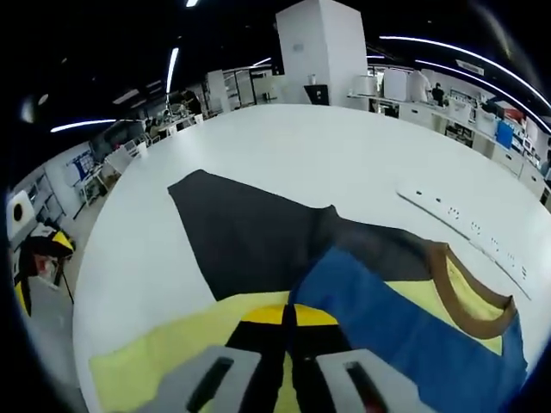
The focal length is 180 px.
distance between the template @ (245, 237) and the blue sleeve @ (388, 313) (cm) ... 15.8
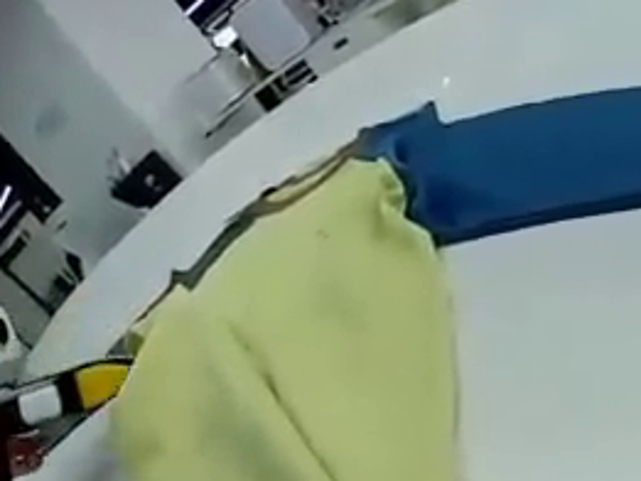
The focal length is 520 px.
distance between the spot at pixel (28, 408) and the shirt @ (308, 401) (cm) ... 23.9
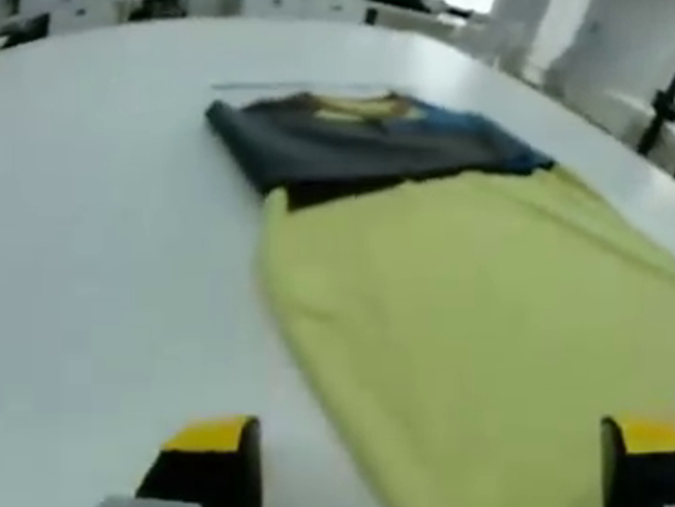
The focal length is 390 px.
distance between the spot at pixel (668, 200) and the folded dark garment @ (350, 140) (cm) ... 49.2
